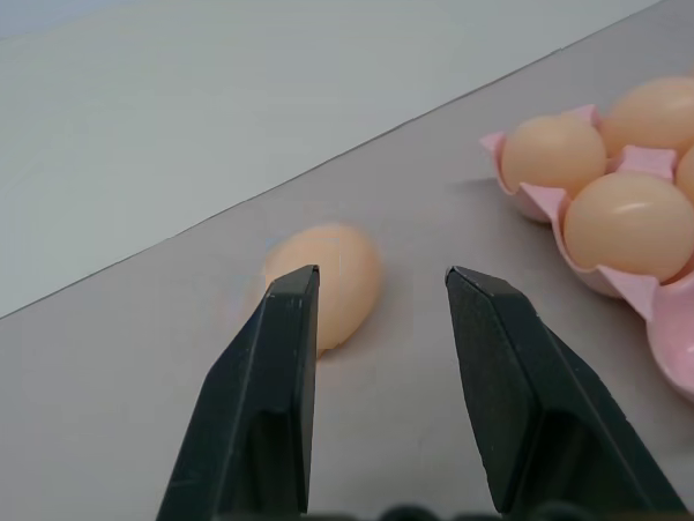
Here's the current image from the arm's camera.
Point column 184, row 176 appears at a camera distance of 0.24 metres.
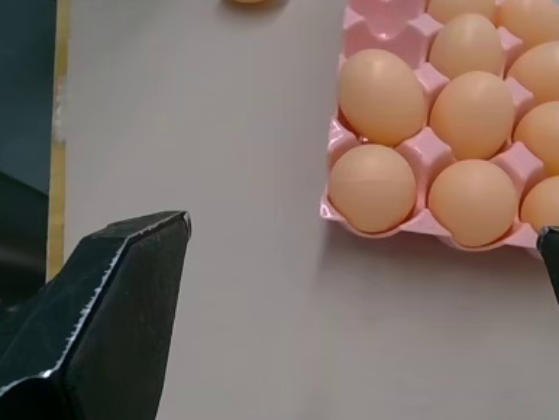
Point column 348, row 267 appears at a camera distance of 0.26 metres.
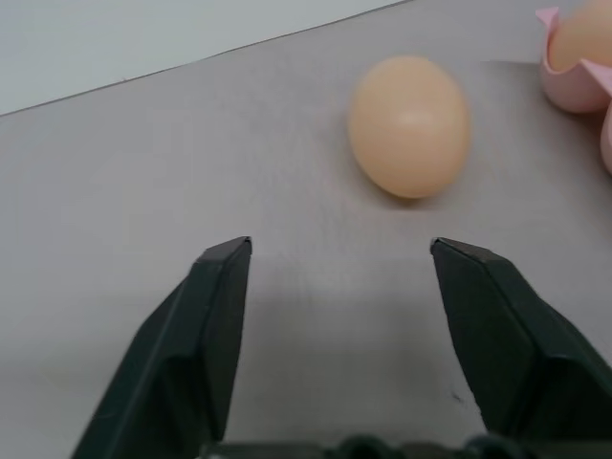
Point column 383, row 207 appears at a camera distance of 0.13 metres.
